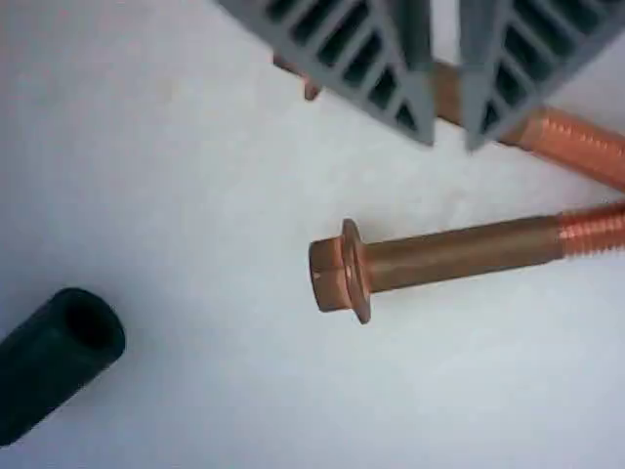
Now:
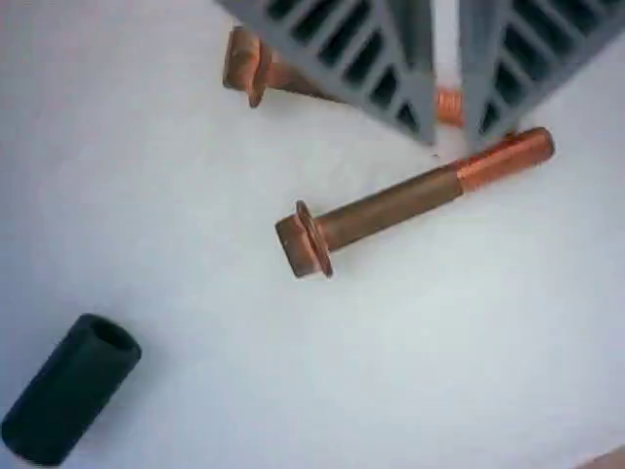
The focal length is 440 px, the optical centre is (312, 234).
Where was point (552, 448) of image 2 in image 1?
out of view
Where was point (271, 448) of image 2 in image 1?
out of view
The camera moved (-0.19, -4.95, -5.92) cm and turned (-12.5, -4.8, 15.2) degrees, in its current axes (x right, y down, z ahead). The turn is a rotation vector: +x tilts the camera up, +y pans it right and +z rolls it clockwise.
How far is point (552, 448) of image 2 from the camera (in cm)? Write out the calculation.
Same point in image 1: out of view, so can't triangulate
Estimated depth ≈ 20.6 cm
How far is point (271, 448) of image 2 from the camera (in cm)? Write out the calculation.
Same point in image 1: out of view, so can't triangulate
Estimated depth ≈ 23.3 cm
